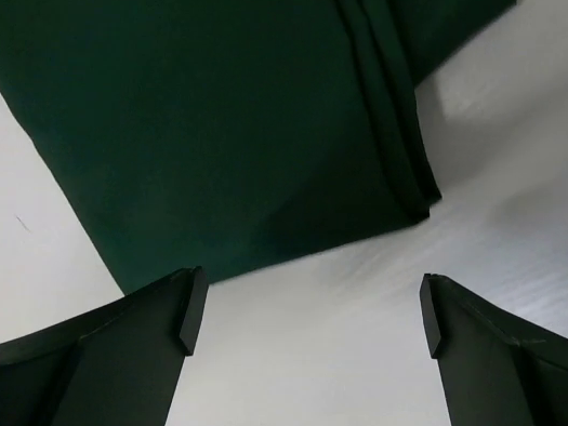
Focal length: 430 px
Operator: What's the horizontal offset of the fabric at (221, 119) from the tool tip in this view, in cm? A rough figure will do. Return JSON. Use signs: + is left.
Robot: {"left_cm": 4}
Operator: How far does the hand have to reach forward to get level with the fabric at (221, 119), in cm? A rough figure will do. Return JSON.
Robot: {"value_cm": 8}
